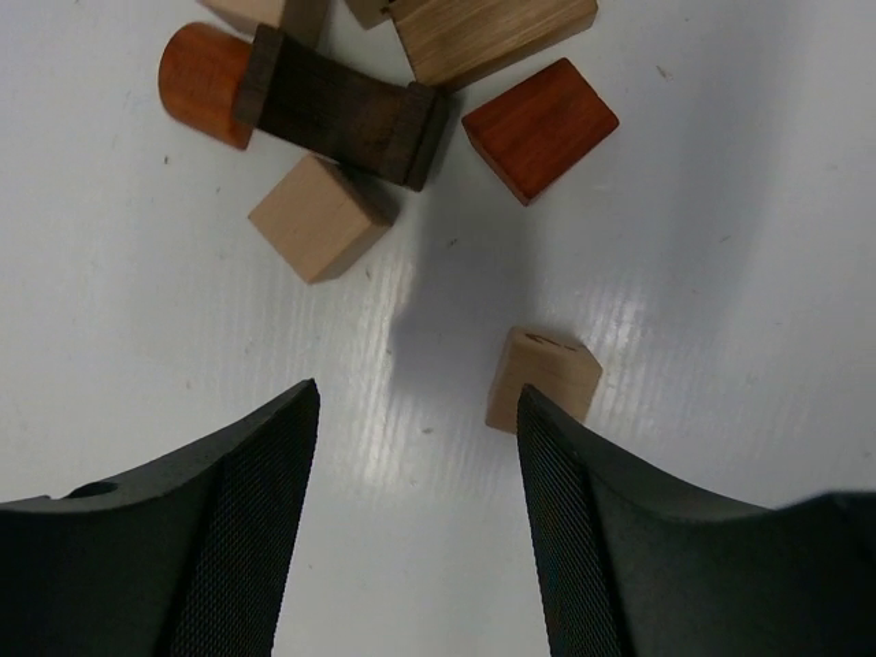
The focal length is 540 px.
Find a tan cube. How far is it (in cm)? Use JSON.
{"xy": [316, 216], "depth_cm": 16.8}
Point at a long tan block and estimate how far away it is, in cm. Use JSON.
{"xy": [489, 30], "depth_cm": 16.6}
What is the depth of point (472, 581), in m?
0.21
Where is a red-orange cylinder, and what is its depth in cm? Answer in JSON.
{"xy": [199, 81], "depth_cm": 17.6}
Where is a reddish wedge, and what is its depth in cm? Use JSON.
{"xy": [541, 130], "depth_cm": 15.7}
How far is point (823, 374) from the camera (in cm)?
18.4
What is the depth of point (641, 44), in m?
0.17
